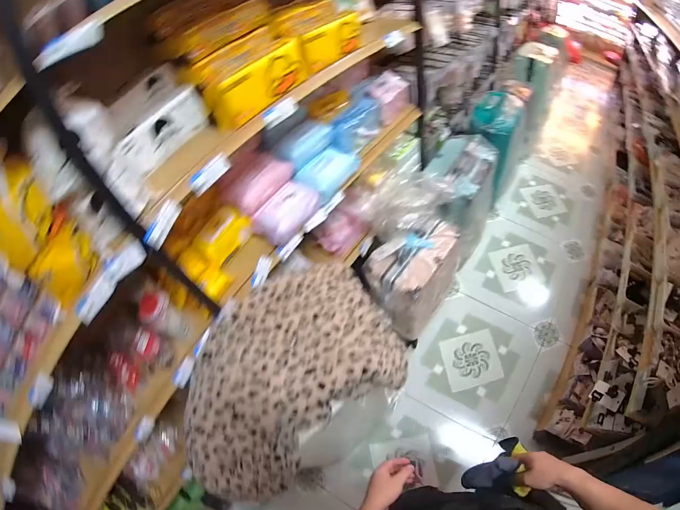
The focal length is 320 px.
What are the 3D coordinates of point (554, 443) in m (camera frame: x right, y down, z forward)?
(0.837, 0.790, 0.928)

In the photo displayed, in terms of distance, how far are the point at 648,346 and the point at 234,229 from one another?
1.158 m

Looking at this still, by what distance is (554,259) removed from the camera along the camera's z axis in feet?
4.724

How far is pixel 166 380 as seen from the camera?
0.677 m

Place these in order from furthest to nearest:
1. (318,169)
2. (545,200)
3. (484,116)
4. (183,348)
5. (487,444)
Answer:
(545,200), (484,116), (487,444), (318,169), (183,348)

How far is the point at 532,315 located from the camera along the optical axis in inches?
52.91

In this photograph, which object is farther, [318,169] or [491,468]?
[318,169]

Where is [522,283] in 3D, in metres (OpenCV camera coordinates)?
(0.904, 0.151, 1.423)

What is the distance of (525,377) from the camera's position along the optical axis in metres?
1.198

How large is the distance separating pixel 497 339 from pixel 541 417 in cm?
44.0

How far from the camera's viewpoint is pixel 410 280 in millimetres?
1060

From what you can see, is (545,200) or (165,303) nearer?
(165,303)

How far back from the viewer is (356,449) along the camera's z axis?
118.7 centimetres

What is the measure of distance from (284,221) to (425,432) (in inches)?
41.13

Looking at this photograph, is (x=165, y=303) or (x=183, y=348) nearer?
(x=165, y=303)

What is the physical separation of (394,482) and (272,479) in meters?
0.347

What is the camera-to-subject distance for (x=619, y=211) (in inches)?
47.54

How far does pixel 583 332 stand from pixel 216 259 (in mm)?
1512

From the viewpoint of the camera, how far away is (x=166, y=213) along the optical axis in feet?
1.670

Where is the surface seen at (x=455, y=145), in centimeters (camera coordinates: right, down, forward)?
(51.0, -49.6, 132.6)

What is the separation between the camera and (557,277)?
138.4 cm

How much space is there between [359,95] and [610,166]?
1734 mm

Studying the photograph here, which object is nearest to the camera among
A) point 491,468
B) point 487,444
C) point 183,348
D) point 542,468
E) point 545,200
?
point 542,468
